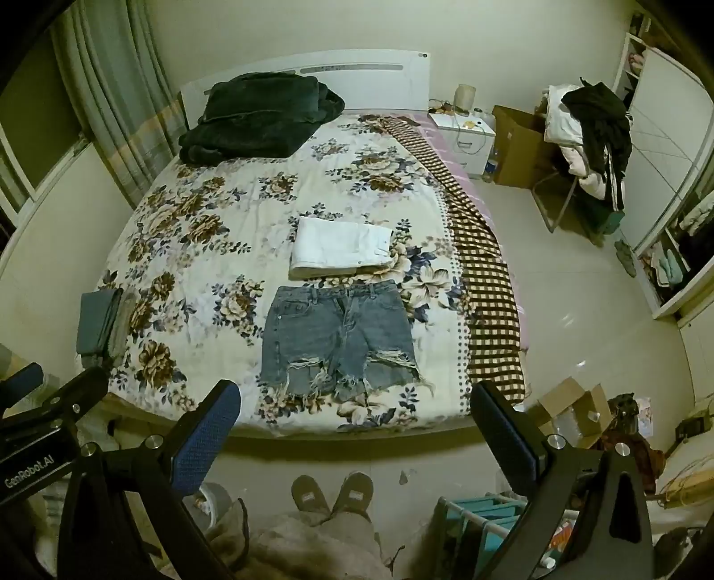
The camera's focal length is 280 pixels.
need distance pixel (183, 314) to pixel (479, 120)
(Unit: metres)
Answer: They're about 2.21 meters apart.
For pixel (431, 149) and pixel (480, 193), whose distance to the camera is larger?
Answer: The more distant is pixel (480, 193).
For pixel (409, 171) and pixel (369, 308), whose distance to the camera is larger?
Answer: Pixel (409, 171) is deeper.
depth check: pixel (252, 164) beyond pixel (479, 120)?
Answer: No
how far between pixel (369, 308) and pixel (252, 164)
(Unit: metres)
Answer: That's roughly 1.01 meters.
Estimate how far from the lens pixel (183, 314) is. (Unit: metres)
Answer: Around 0.80 meters.
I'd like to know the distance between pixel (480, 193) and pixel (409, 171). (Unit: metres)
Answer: They're about 1.00 meters apart.
